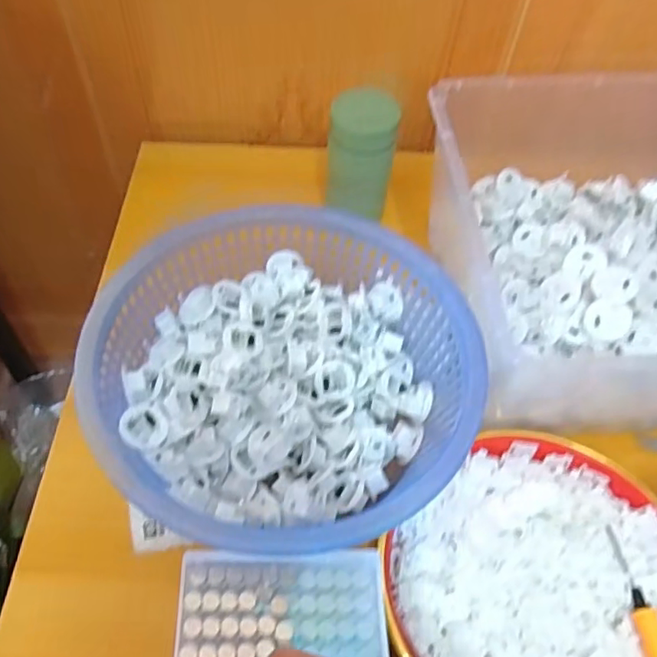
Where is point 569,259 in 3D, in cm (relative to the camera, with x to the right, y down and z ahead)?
(19.9, -5.5, 51.3)

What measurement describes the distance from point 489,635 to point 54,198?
0.738 meters

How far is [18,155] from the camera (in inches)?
29.29

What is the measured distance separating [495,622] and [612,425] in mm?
192

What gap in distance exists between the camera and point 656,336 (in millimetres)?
485

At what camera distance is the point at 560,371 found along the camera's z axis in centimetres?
48.2

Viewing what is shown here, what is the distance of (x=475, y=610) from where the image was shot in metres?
0.387

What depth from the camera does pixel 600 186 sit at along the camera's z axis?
1.983 ft

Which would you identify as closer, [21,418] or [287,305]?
[287,305]

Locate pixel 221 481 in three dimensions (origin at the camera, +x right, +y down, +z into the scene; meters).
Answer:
(-0.080, 0.113, 0.422)

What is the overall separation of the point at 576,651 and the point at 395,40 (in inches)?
22.69

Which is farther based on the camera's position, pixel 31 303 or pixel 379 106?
pixel 31 303

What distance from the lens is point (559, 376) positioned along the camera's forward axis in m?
0.481

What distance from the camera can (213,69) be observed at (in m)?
0.662

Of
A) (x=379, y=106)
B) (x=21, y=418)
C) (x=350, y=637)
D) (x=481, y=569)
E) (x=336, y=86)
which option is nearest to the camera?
(x=350, y=637)

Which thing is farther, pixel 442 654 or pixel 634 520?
pixel 634 520

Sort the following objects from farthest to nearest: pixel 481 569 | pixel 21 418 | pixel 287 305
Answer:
pixel 21 418 > pixel 287 305 > pixel 481 569

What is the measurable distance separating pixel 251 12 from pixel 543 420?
484 mm

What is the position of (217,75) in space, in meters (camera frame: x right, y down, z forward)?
(-0.125, -0.277, 0.667)

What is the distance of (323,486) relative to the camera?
433mm

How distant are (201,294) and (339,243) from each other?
12.2cm

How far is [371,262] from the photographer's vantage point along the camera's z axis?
49.0cm
